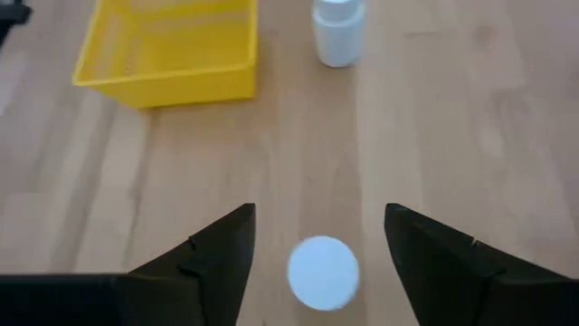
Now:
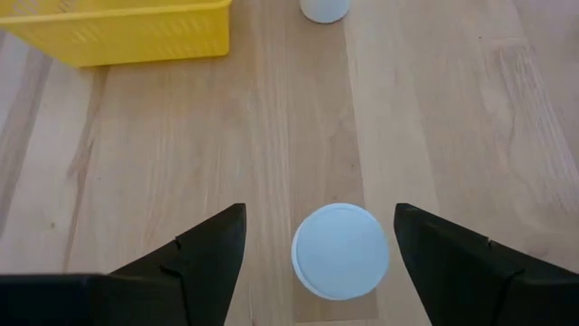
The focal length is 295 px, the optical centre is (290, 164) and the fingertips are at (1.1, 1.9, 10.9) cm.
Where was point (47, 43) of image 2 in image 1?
[116, 93]
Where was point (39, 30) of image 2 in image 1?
[111, 86]
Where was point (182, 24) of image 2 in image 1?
[217, 80]
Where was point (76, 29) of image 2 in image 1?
[137, 85]
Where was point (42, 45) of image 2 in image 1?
[112, 95]
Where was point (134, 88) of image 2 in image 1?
[179, 124]
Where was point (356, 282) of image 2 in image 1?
[332, 293]
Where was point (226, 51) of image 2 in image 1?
[252, 94]
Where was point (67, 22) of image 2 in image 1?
[131, 82]
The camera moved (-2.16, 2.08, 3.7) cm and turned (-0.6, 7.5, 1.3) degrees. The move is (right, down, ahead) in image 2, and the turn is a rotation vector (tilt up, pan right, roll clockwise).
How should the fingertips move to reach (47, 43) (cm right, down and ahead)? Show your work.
Match in image 1: (116, 93)
Lens distortion: small
With the camera's turn undone = (116, 93) rotated by (0.6, -7.5, -1.3) degrees = (57, 88)
Disparity in y = 88 − 43 = 45 px
Pixels from centre = 88 − 164 = -76 px
Depth = (focal length × move down − pixels from centre × move ahead) ÷ disparity = (295 × 2.08 − (-76) × 3.7) ÷ 45 = (613.6 − (-281.2)) ÷ 45 = 894.8 ÷ 45 = 19.9 cm
Right of the camera ≈ -16.7 cm
Down from the camera ≈ -8.3 cm
From the fingertips = (right, down, depth) − fingertips = (-16.7, -8.3, 19.9) − (1.1, 1.9, 10.9) = (-17.8, -10.2, 9.0) cm
Between the fingers? no
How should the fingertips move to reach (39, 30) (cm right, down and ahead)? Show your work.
Match in image 1: (111, 86)
Lens distortion: small
With the camera's turn undone = (111, 86) rotated by (0.6, -7.5, -1.3) degrees = (51, 80)
Disparity in y = 80 − 30 = 50 px
Pixels from centre = 80 − 164 = -84 px
Depth = (focal length × move down − pixels from centre × move ahead) ÷ disparity = (295 × 2.08 − (-84) × 3.7) ÷ 50 = (613.6 − (-310.8)) ÷ 50 = 924.4 ÷ 50 = 18.5 cm
Right of the camera ≈ -16.0 cm
Down from the camera ≈ -8.5 cm
From the fingertips = (right, down, depth) − fingertips = (-16.0, -8.5, 18.5) − (1.1, 1.9, 10.9) = (-17.1, -10.4, 7.6) cm
Between the fingers? no
